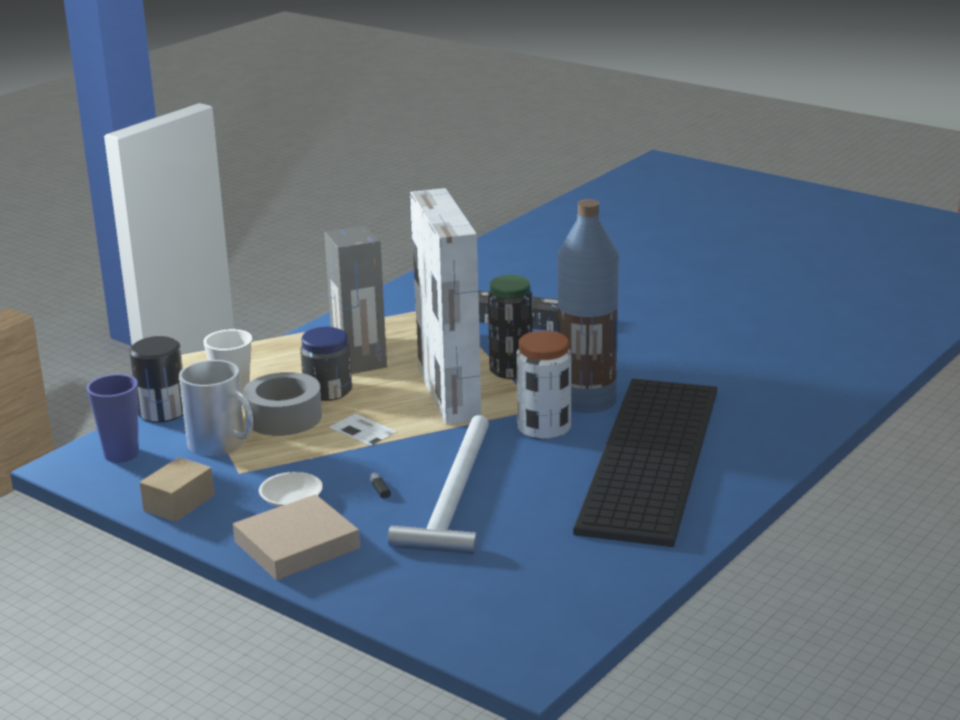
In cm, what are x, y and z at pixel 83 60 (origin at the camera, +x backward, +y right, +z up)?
(-438.8, -109.5, 82.7)

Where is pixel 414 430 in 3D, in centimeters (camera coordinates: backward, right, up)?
(-229.5, -9.5, -10.2)

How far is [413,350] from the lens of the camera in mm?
2535

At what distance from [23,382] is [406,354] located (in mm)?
1733

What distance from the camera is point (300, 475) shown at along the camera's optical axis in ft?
7.065

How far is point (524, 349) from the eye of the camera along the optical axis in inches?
87.07

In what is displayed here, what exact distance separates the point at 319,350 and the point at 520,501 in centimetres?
42.3

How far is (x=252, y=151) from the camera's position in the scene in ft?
20.899

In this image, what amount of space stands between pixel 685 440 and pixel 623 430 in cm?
9.0

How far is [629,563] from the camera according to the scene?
1973mm

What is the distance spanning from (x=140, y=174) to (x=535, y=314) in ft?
4.384

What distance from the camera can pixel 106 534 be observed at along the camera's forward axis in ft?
12.463

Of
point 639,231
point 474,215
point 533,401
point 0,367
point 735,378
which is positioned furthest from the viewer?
point 474,215

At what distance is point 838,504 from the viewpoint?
12.622ft

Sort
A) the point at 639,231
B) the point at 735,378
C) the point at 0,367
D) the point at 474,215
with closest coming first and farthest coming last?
1. the point at 735,378
2. the point at 639,231
3. the point at 0,367
4. the point at 474,215

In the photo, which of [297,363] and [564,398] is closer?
[564,398]

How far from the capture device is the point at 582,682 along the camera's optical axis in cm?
177.2

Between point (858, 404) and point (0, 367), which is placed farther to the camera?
point (0, 367)

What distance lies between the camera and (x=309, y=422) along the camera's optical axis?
2300mm

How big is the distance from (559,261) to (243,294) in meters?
2.950

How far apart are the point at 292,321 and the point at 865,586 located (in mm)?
2064

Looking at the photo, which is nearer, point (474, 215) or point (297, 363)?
point (297, 363)

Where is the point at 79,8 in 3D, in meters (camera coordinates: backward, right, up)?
(-4.317, -1.089, 0.955)
